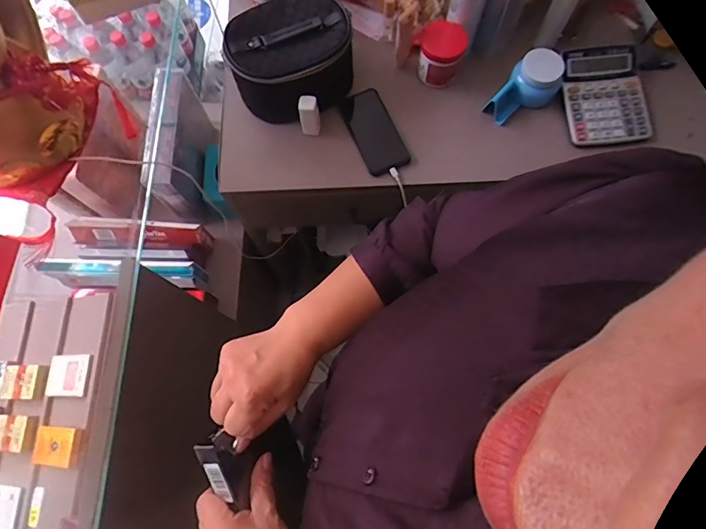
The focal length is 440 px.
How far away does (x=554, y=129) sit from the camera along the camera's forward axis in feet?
2.551

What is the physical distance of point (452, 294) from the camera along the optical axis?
322 mm

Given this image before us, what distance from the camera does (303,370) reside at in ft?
1.382

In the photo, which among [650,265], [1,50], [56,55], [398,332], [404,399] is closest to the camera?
[650,265]

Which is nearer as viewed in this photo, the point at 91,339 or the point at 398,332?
the point at 398,332

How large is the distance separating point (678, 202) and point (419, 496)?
0.713 ft

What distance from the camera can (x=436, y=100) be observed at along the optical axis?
822 millimetres

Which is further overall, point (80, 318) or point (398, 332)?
point (80, 318)

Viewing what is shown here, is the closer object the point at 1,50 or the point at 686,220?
the point at 686,220

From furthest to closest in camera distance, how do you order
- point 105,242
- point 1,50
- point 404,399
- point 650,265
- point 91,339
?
point 105,242 → point 91,339 → point 1,50 → point 404,399 → point 650,265

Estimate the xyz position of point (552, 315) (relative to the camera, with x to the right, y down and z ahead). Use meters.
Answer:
(0.107, 0.027, 0.235)

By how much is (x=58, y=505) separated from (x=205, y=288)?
1.538 ft

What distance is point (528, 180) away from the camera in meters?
0.312

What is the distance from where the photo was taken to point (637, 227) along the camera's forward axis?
23.7cm

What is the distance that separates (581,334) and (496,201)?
0.516 ft

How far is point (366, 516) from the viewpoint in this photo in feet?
0.938

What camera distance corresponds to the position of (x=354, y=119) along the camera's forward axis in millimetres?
795

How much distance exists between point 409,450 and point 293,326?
0.191 meters

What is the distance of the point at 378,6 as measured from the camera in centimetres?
84.6

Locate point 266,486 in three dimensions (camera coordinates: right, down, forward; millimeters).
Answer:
(-82, 210, 417)

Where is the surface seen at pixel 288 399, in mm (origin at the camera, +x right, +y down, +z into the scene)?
(-61, 127, 413)

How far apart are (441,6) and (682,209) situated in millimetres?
703

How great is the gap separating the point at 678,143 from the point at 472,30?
0.411 m
